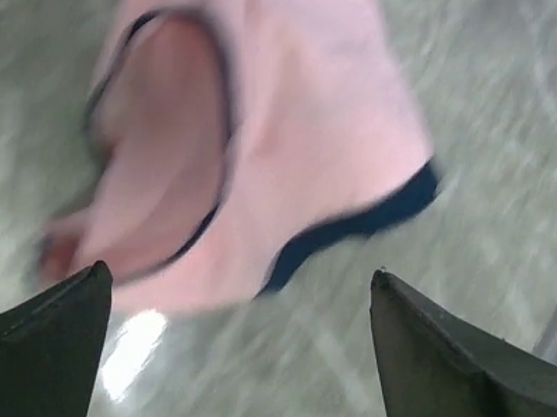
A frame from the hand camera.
From the viewpoint of this photo, the spot at pixel [305, 375] is 31.2cm away.
Of the spot at pixel [207, 196] and the spot at pixel [494, 347], the one farther from the camera is the spot at pixel [207, 196].
The spot at pixel [65, 331] appears at a camera distance of 11.5cm.
The spot at pixel [162, 351] sits 27.8cm from the camera.
